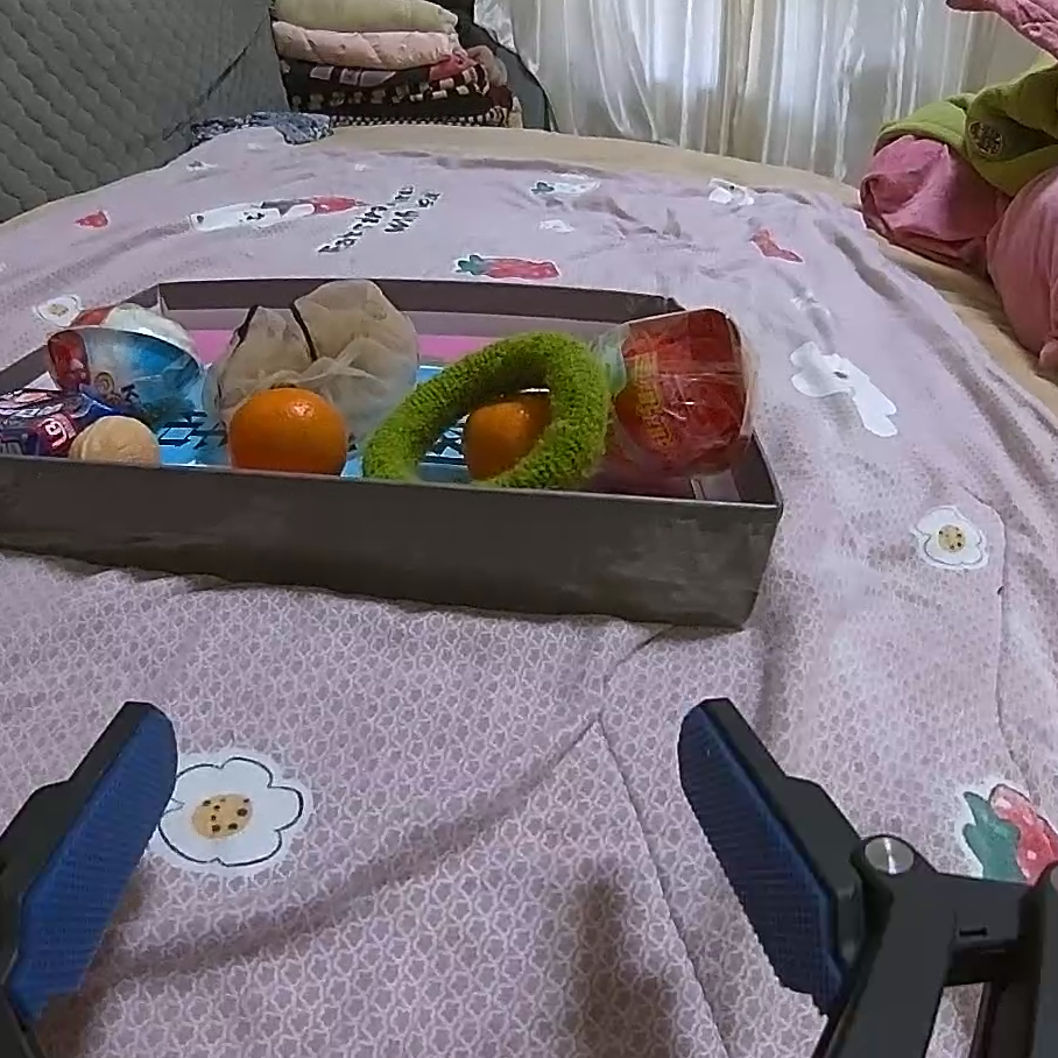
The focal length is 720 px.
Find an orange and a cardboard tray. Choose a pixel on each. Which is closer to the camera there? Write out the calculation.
Orange: at (280, 427), depth ≈ 21.3 cm
Cardboard tray: at (423, 542), depth ≈ 19.0 cm
Depths: 19.0 < 21.3
Answer: cardboard tray
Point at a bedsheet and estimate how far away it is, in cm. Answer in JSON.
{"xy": [474, 963], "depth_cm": 11.5}
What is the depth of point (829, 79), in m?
2.095
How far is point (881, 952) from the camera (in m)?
0.052
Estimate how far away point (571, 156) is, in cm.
111.8
